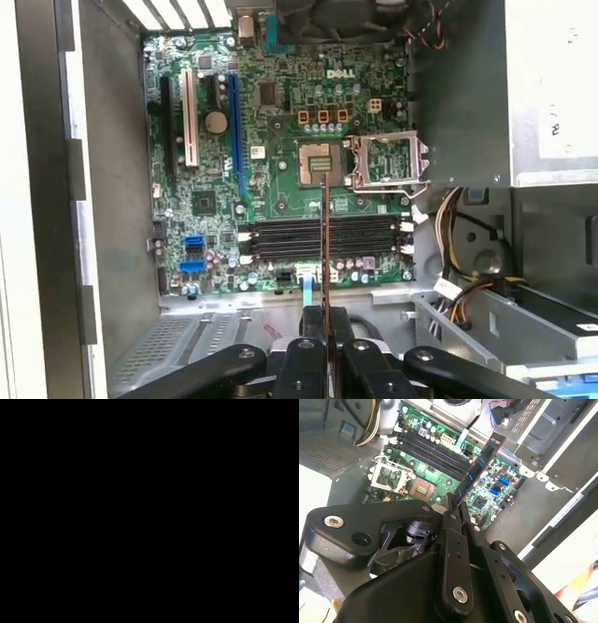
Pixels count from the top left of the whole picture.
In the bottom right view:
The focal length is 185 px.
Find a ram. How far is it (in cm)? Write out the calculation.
Pixel: (479, 469)
Edge pixels: (457, 497), (500, 434)
Apparent span = sqrt((500 - 457)**2 + (497 - 434)**2) = 76 px
Real span ~ 5.8 cm
Distance = focal length * real span / apparent span = 185 * 5.8 / 76 = 14.1 cm
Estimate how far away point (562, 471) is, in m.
0.263
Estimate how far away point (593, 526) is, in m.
0.412
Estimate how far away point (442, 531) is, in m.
0.104
